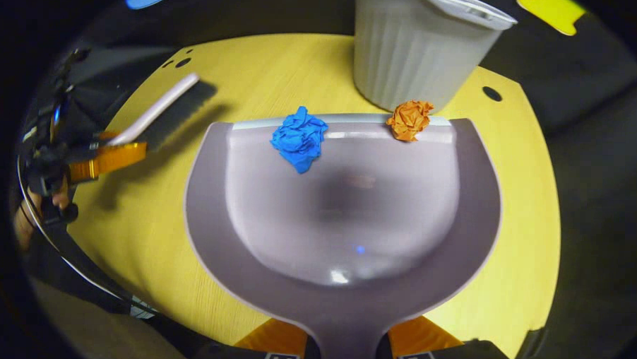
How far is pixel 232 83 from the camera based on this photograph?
0.454 metres

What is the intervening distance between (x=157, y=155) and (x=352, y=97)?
416 mm

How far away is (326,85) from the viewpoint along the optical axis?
1.371ft

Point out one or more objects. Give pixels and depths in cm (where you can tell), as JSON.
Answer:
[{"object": "lilac dustpan", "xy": [342, 222], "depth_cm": 16.8}, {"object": "blue paper ball", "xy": [299, 140], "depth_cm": 17.9}, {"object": "orange paper ball", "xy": [409, 120]}, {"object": "white bin", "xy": [417, 39], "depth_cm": 18.6}]

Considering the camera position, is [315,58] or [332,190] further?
[315,58]

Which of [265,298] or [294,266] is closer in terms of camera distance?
[265,298]

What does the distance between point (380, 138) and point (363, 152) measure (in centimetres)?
2.1

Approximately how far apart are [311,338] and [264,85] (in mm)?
487

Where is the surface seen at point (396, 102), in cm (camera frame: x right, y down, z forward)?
(11.6, -13.7, 31.6)

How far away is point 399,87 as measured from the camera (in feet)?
0.920

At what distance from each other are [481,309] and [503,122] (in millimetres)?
406

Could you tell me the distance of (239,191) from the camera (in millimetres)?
186

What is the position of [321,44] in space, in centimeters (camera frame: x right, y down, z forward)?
(-0.4, -39.7, 49.1)

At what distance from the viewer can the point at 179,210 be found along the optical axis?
1.067ft

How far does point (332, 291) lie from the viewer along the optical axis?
13.7cm

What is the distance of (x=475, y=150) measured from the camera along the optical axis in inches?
5.98

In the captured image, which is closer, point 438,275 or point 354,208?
point 438,275

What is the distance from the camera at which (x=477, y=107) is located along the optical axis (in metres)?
0.361
